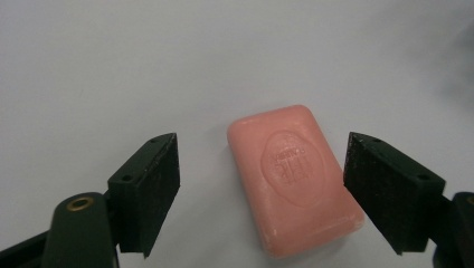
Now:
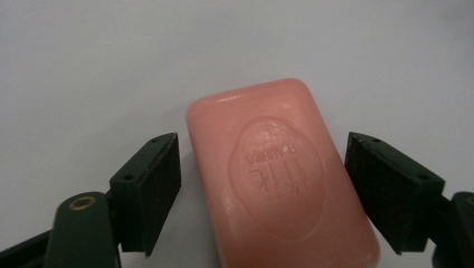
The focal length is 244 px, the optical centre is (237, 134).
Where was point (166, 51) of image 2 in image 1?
[204, 87]
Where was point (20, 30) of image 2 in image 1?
[99, 75]
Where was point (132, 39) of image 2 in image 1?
[179, 79]
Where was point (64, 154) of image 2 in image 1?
hidden
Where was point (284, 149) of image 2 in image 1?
[297, 150]
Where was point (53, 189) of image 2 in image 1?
hidden
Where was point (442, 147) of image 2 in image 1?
[411, 151]
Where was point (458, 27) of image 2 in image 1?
[419, 64]
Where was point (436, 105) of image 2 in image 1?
[406, 121]
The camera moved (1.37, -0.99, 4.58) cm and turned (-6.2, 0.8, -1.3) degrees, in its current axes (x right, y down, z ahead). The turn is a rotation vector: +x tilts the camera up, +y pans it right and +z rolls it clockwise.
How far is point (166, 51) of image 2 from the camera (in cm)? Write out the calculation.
Match in image 1: (204, 87)
Lens distortion: small
Without the rotation = (204, 87) rotated by (6.2, -0.8, 1.3) degrees = (201, 58)
Disparity in x = 201 − 166 = 35 px
Pixels from centre = 201 − 237 = -36 px
Depth = (focal length × move right − pixels from centre × move ahead) ÷ disparity = (244 × 1.37 − (-36) × 4.58) ÷ 35 = (334.28 − (-164.88)) ÷ 35 = 499.16 ÷ 35 = 14.3 cm
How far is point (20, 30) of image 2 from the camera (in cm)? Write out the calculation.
Match in image 1: (99, 75)
Lens distortion: small
Without the rotation = (99, 75) rotated by (6.2, -0.8, 1.3) degrees = (91, 42)
Disparity in x = 91 − 20 = 71 px
Pixels from centre = 91 − 237 = -146 px
Depth = (focal length × move right − pixels from centre × move ahead) ÷ disparity = (244 × 1.37 − (-146) × 4.58) ÷ 71 = (334.28 − (-668.68)) ÷ 71 = 1002.96 ÷ 71 = 14.1 cm
